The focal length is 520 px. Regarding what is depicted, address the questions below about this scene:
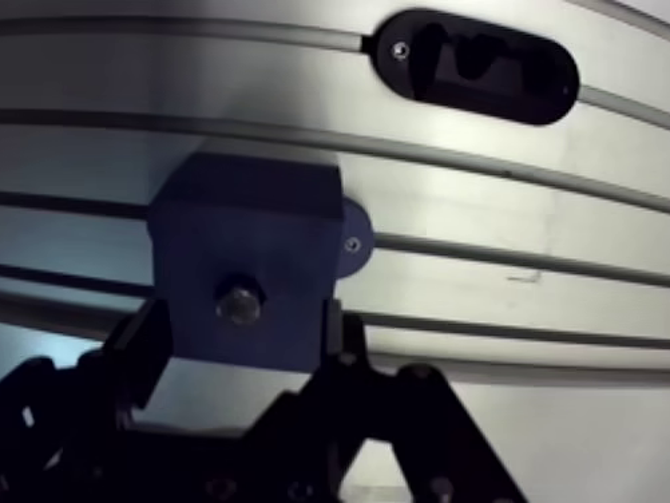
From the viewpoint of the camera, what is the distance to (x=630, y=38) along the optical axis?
222mm

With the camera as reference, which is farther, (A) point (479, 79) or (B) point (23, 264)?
(B) point (23, 264)

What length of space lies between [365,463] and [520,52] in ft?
0.912

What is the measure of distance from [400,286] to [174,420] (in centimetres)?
17.4

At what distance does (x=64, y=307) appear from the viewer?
288 millimetres

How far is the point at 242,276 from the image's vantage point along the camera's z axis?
0.657 ft

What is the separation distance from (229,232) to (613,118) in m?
0.208

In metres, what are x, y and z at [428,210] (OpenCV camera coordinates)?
(0.049, -0.021, 0.265)

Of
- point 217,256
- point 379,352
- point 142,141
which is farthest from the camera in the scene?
point 379,352

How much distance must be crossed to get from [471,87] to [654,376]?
261mm

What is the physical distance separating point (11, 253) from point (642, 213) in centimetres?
38.4

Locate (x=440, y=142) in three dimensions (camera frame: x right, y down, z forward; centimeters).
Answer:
(5.2, -5.4, 24.8)

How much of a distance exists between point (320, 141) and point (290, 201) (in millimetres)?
62

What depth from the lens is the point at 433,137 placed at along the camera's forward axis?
0.811ft

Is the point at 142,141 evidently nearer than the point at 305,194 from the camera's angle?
No

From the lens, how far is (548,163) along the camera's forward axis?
0.253m

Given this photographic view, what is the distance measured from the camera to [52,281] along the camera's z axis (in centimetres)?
28.1

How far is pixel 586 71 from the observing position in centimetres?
23.1

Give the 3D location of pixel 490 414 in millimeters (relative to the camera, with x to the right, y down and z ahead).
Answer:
(103, 107, 316)

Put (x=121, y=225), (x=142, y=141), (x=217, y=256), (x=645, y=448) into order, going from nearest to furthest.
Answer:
1. (x=217, y=256)
2. (x=142, y=141)
3. (x=121, y=225)
4. (x=645, y=448)

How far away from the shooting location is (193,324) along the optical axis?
0.209m

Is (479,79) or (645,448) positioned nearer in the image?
(479,79)

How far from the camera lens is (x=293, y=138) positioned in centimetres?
25.2
